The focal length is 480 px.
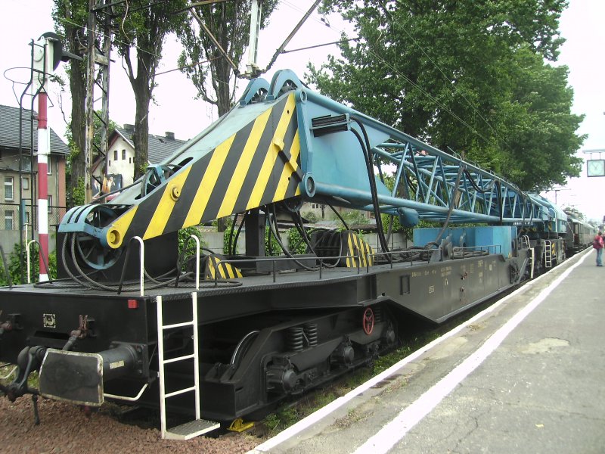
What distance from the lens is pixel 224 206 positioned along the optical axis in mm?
4965

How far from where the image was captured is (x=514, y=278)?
14.8 metres

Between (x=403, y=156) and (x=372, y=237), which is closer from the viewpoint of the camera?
(x=403, y=156)

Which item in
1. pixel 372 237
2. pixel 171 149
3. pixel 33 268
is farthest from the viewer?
pixel 171 149

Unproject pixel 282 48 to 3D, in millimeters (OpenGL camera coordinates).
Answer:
(-404, 3602, -9727)

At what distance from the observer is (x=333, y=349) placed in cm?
579

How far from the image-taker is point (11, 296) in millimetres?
4422

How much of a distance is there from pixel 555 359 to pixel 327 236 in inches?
136

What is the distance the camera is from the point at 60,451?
395 centimetres

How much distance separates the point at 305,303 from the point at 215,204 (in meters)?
1.49

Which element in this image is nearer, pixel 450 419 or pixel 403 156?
pixel 450 419

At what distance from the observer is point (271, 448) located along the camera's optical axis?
3.48 meters

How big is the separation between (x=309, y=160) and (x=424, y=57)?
45.3 feet

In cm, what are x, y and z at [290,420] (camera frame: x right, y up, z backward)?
(-12, -203, -507)

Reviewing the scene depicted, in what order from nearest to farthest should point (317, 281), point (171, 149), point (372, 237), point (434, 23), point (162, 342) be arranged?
1. point (162, 342)
2. point (317, 281)
3. point (434, 23)
4. point (372, 237)
5. point (171, 149)

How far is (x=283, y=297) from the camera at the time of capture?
5230 millimetres

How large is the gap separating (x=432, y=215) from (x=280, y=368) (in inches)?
285

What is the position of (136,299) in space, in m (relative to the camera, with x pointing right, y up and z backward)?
(-1.25, -0.54, -3.63)

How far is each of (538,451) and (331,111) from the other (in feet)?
15.1

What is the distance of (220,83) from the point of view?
70.5 feet

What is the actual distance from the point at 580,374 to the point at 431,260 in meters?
3.66

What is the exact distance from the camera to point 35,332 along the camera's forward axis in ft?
14.0

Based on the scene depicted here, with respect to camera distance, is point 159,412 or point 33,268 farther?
point 33,268
